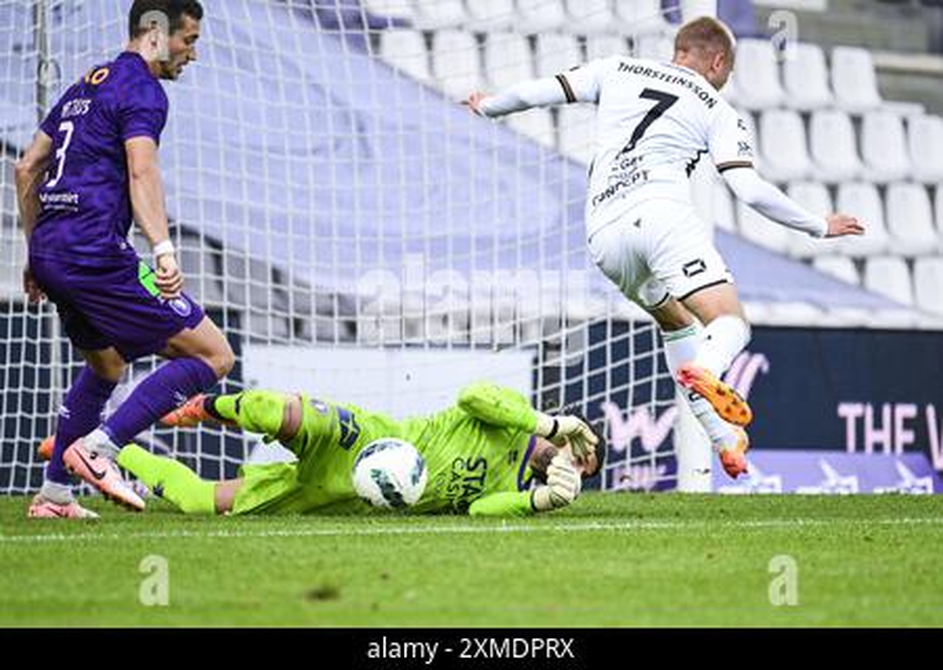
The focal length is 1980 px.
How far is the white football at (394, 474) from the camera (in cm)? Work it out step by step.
Edges: (352, 473), (428, 473)
True size: about 27.6 cm
Size in the image = 428 - 352 = 76 px
Depth = focal length * true size / size in the image = 1980 * 27.6 / 76 = 719.1 cm
